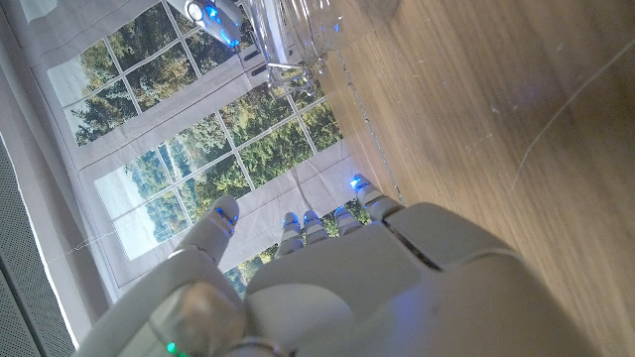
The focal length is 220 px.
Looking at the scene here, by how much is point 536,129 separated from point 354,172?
0.50 meters

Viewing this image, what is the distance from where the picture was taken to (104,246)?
2.007ft

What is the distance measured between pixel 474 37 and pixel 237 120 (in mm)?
581

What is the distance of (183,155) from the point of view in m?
0.61

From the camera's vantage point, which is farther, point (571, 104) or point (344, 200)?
point (344, 200)

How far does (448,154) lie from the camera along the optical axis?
0.597 ft

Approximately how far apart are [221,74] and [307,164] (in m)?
0.33

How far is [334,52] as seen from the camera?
1.171 ft

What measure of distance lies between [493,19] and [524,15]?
14mm

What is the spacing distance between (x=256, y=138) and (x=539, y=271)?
580 millimetres

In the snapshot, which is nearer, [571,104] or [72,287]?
[571,104]

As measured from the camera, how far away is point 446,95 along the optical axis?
15.6 cm

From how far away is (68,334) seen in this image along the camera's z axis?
0.63 meters

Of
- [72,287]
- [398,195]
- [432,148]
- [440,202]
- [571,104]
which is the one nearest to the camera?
[571,104]

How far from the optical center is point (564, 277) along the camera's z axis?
12.7cm

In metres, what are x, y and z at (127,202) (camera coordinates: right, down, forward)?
(-0.513, 0.049, 0.616)

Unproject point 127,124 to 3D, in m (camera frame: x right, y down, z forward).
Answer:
(-0.520, -0.153, 0.624)

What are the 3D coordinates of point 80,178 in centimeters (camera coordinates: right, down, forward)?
(-64.8, -1.2, 62.1)

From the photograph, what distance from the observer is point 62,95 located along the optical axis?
633 mm

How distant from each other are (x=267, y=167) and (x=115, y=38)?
1.814 ft

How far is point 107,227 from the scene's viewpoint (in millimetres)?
614

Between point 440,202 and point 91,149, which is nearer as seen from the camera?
point 440,202

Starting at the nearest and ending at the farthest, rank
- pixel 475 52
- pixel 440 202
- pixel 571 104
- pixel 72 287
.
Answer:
1. pixel 571 104
2. pixel 475 52
3. pixel 440 202
4. pixel 72 287
